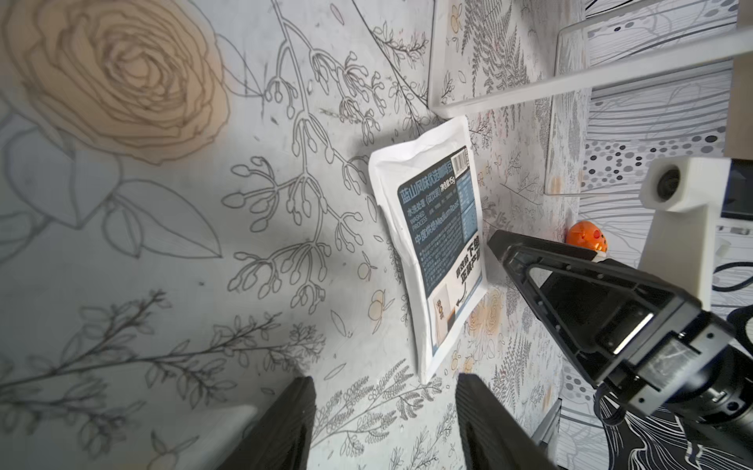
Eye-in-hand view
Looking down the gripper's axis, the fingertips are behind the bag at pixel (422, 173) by 68 mm.
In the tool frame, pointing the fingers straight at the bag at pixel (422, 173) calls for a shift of 20 mm right and 55 mm up.
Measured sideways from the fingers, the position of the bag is 20 mm right.
